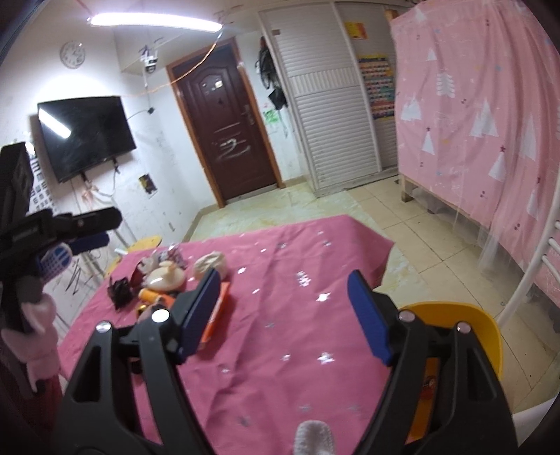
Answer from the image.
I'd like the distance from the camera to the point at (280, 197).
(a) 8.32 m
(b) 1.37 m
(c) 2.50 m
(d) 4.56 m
c
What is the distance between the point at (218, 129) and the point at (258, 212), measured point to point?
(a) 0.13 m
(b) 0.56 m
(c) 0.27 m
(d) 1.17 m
d
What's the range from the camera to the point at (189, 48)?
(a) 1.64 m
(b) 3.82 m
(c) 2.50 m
a
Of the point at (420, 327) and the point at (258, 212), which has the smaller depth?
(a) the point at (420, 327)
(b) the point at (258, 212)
a
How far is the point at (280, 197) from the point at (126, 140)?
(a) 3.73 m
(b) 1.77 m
b
